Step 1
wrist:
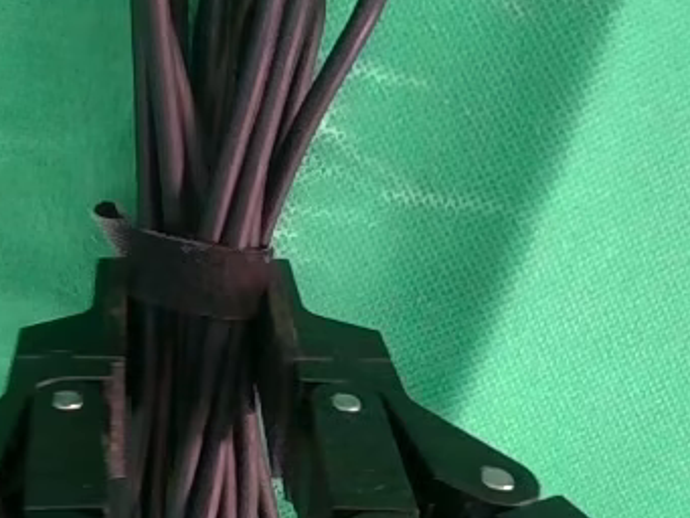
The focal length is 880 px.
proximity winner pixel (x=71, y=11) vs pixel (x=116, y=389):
Pixel (x=116, y=389).
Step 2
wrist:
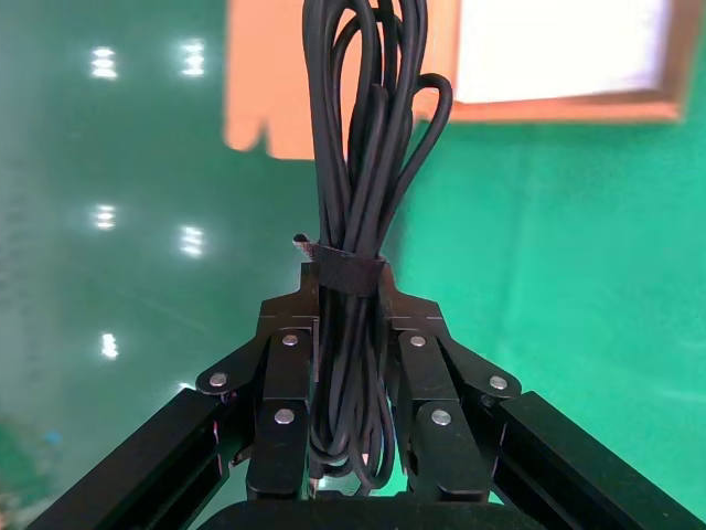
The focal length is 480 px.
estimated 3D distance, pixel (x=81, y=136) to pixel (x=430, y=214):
66.1 centimeters.
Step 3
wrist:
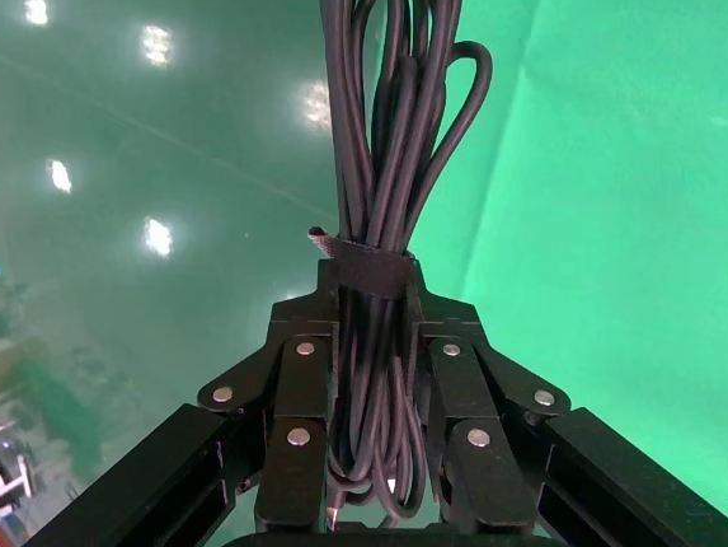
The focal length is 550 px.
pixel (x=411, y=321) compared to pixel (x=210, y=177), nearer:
Pixel (x=411, y=321).
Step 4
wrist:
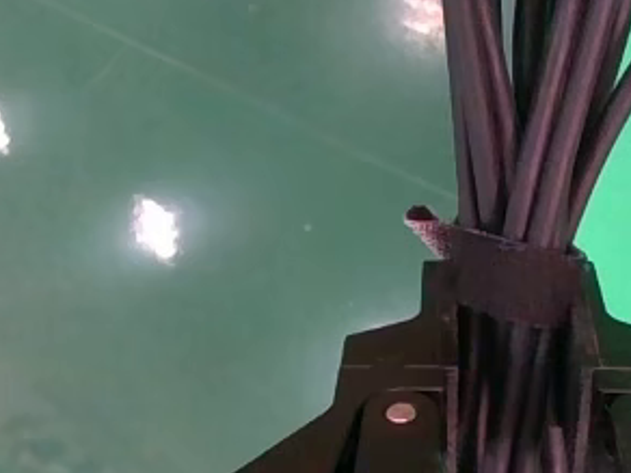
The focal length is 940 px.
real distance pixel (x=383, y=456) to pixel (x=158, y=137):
59.8 centimeters.
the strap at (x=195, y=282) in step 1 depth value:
14.3 centimeters.
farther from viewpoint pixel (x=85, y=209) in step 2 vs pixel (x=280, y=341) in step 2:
Pixel (x=85, y=209) in step 2.
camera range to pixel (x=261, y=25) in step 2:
53.5 centimeters.
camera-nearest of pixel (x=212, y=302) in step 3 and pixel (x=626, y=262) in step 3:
Pixel (x=626, y=262) in step 3.
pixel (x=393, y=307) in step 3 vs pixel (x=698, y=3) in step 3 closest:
Pixel (x=393, y=307) in step 3.
